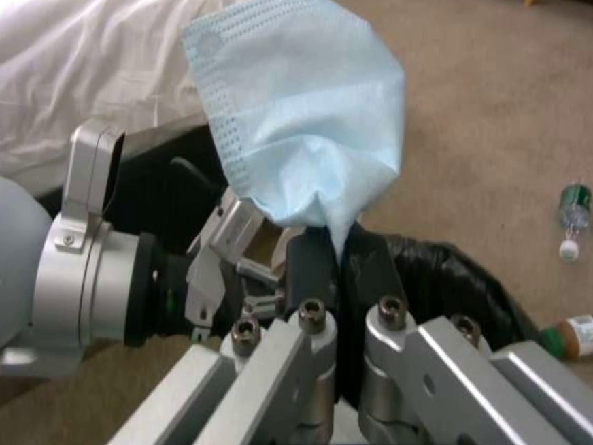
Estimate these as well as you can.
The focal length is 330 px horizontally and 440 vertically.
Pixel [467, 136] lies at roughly 106 centimetres from the camera.
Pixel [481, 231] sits 83 centimetres from the camera.
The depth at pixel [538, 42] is 133 centimetres.
